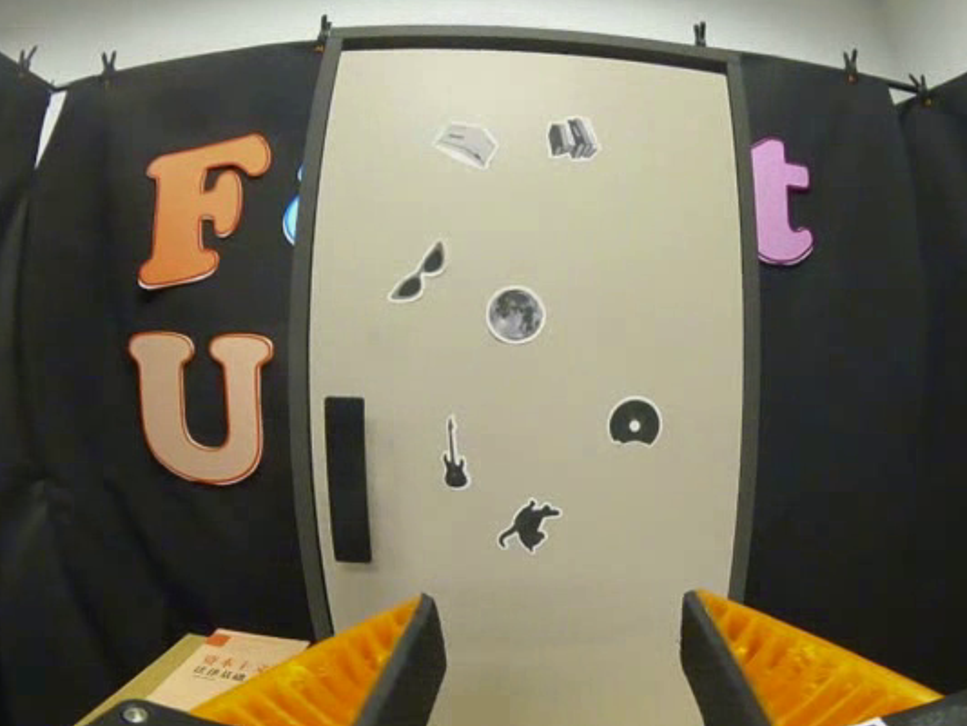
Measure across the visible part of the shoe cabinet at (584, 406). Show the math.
Real span ~ 38.7 cm
Edge pixels: (301, 400), (755, 411)
Span in the image = sqrt((755 - 301)**2 + (411 - 400)**2) = 454 px
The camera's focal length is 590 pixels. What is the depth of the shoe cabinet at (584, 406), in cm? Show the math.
Distance from the camera = focal length * real span / span in the image = 590 * 38.7 / 454 = 50.3 cm
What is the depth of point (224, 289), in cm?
96.6
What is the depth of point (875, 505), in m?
1.203
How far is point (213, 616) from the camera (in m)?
0.964
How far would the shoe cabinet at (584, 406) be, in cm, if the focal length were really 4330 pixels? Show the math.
Distance from the camera = focal length * real span / span in the image = 4330 * 38.7 / 454 = 369.1 cm
